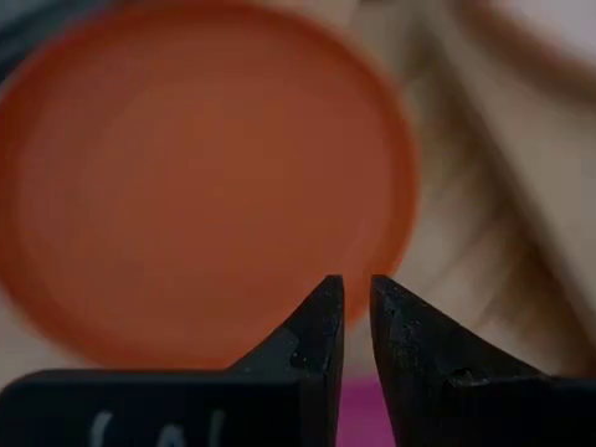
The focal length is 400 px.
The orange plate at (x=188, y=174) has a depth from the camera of 20.0 centimeters.
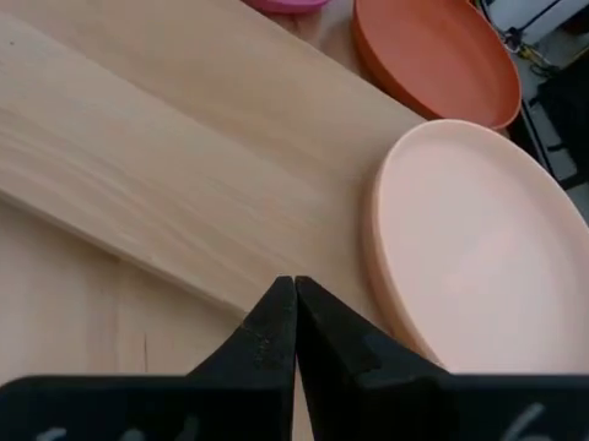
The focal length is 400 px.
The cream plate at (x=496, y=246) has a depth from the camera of 27.4 centimeters.
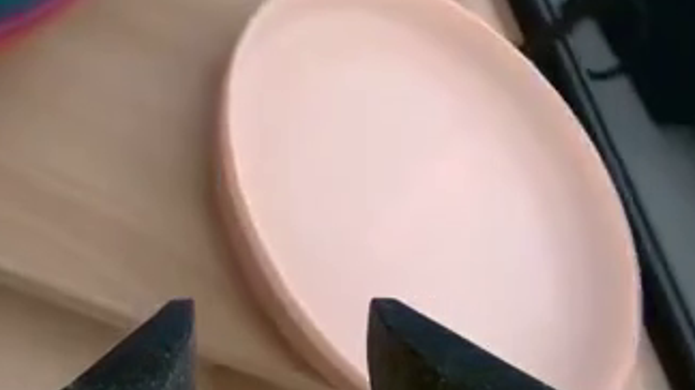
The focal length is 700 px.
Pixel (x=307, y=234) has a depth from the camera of 22.8 centimeters.
